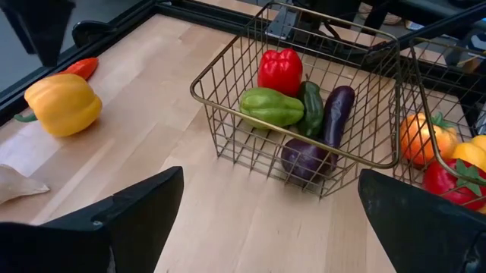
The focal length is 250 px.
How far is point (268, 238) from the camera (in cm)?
28.4
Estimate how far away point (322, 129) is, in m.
0.374
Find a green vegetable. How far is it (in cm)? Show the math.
Position in the image: (266, 105)
Edge pixels: (242, 95), (300, 117)
Size in pixels = √((300 - 242)² + (117 - 95)²) = 62 px
Real size ≈ 9.3 cm
Distance from the camera = focal length · real size / size in pixels = 250 · 9.3 / 62 = 37.5 cm
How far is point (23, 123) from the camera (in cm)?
35.1
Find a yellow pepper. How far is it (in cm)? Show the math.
Position in the image: (61, 98)
Edge pixels: (49, 133), (74, 75)
Size in pixels = √((74 - 49)² + (133 - 75)²) = 63 px
Real size ≈ 8.3 cm
Distance from the camera = focal length · real size / size in pixels = 250 · 8.3 / 63 = 32.9 cm
